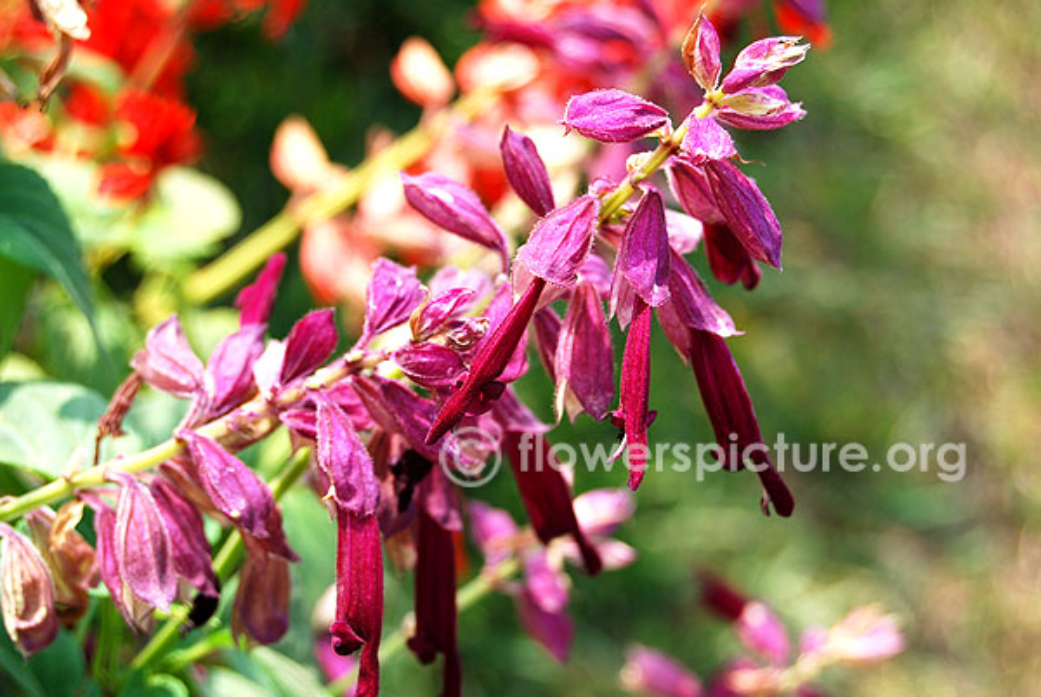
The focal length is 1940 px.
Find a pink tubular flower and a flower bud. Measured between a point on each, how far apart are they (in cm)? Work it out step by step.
Pink tubular flower: pixel (547, 493), depth ~ 23.8 cm
Flower bud: pixel (455, 210), depth ~ 23.2 cm
Gap across the image ~ 3.6 cm
Depth gap = 23.8 - 23.2 = 0.6 cm
Total distance = sqrt(gap across the image**2 + depth gap**2) = sqrt(3.6**2 + 0.6**2) = 3.6 cm
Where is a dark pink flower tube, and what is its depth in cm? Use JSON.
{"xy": [488, 361], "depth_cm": 20.7}
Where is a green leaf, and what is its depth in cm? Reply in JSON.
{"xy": [184, 219], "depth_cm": 39.0}
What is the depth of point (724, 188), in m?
0.210
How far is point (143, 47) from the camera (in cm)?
42.2
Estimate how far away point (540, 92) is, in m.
0.393
